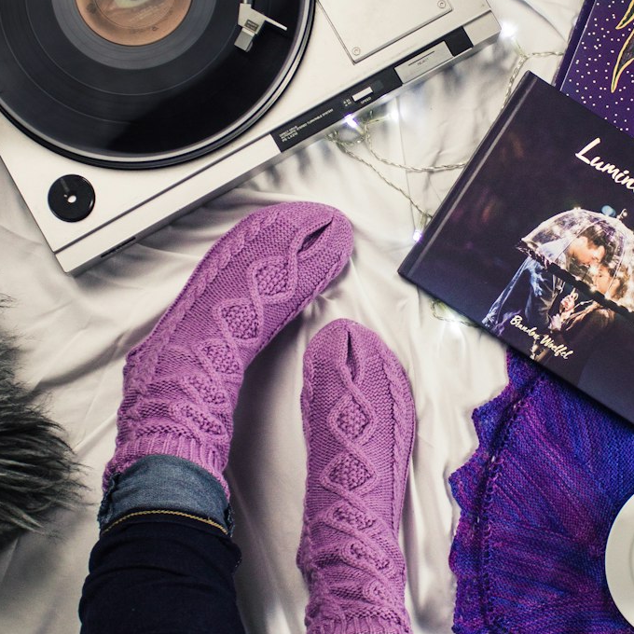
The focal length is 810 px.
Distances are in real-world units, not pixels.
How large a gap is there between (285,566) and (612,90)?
1.93 feet

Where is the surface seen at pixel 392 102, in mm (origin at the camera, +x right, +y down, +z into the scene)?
(80, -226, 870)

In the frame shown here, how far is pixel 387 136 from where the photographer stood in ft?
2.86

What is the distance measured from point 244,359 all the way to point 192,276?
4.0 inches

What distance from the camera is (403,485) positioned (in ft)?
2.73

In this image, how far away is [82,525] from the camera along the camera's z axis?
2.69ft

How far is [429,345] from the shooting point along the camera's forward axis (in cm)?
84

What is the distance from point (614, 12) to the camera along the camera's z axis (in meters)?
0.83

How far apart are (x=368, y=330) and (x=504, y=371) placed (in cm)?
15

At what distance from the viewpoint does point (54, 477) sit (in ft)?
2.57

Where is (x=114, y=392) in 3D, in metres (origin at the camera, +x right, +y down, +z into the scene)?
(-0.21, 0.08, 0.85)

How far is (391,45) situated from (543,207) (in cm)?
21

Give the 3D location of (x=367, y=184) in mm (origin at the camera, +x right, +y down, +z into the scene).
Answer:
(55, -140, 872)

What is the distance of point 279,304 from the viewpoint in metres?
0.86

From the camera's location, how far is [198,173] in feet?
2.57

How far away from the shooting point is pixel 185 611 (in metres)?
0.68

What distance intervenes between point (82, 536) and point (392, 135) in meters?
0.52

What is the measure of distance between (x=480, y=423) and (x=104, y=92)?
1.55 ft
